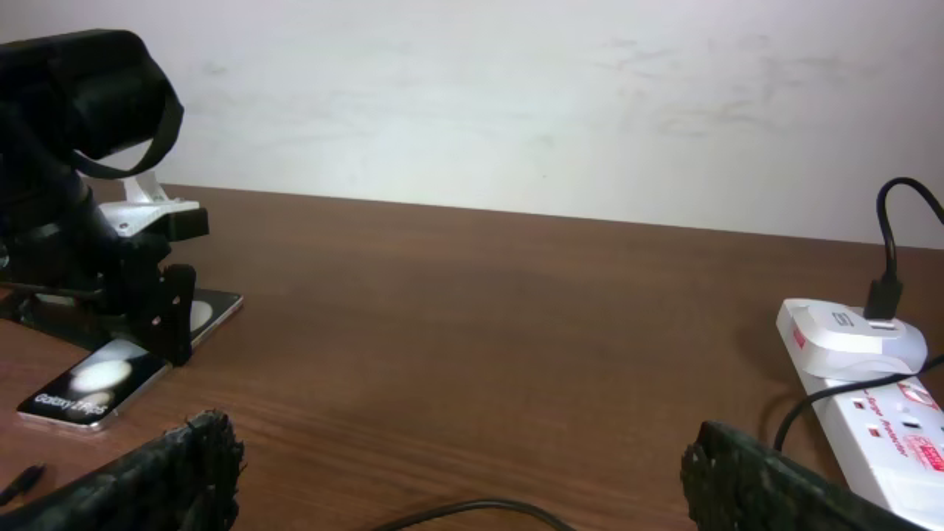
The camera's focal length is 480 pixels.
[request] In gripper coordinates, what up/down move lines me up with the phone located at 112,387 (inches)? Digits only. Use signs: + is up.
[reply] -6
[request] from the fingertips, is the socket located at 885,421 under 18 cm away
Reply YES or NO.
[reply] NO
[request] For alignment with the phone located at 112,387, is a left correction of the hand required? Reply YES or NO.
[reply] YES
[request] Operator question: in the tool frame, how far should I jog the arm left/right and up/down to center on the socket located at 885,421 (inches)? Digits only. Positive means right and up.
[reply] [10, -5]
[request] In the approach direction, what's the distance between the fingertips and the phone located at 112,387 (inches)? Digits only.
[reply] 8
